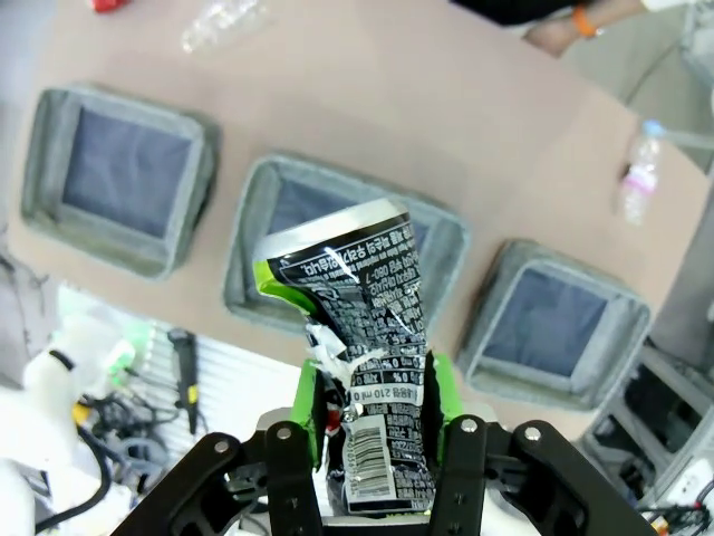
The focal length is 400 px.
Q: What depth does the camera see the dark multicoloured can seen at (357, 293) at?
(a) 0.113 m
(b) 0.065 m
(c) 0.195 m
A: a
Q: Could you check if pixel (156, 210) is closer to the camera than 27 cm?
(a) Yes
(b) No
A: b
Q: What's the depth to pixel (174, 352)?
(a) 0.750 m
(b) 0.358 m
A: a
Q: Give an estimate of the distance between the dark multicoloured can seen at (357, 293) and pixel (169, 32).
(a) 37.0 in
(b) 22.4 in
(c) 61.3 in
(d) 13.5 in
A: b
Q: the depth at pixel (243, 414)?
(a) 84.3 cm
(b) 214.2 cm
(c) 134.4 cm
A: a
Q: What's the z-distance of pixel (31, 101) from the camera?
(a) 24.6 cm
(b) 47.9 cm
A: b
